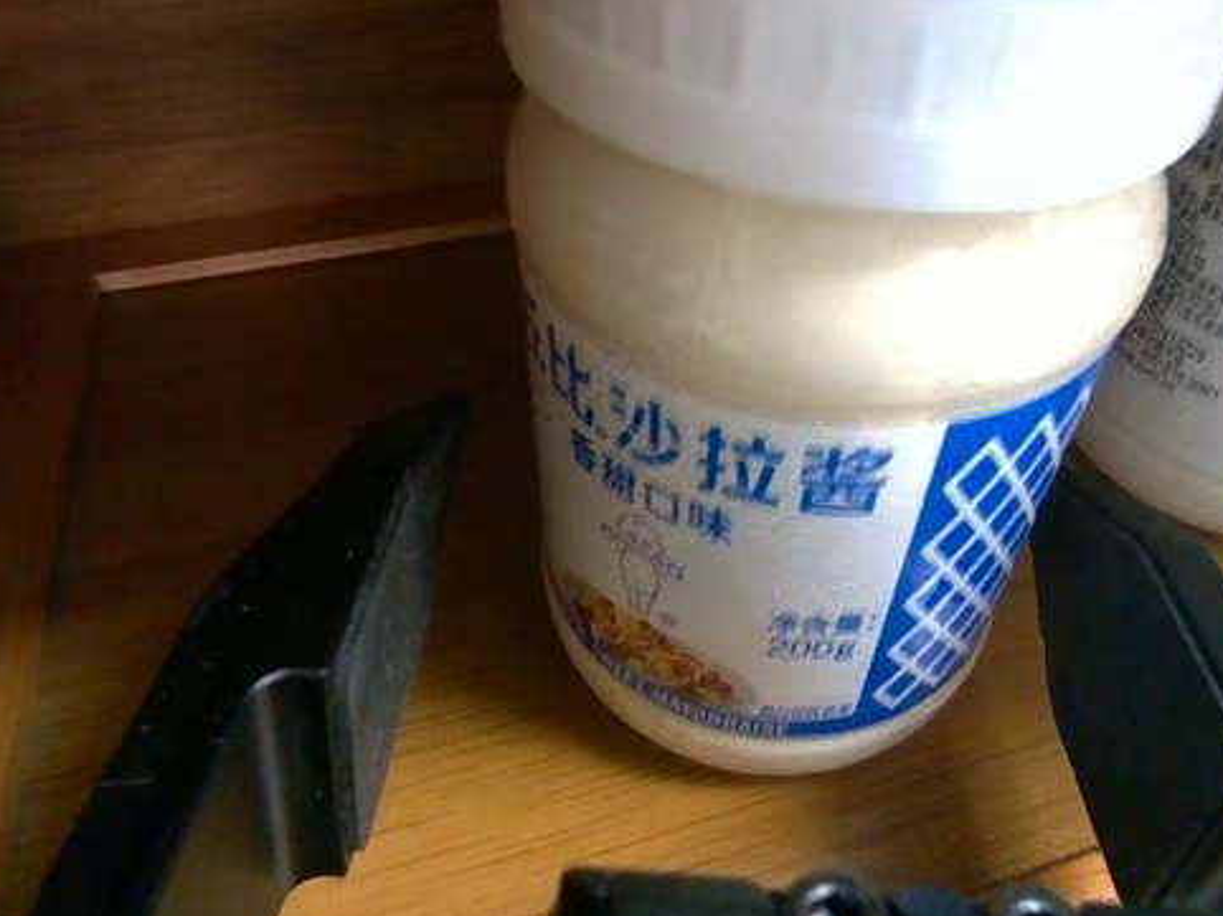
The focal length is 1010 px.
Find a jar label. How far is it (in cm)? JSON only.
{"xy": [777, 577], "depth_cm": 8.8}
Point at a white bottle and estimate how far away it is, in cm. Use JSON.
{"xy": [869, 49], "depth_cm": 5.8}
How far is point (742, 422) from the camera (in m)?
0.08
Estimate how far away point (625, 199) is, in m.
0.07
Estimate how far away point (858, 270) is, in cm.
6.9
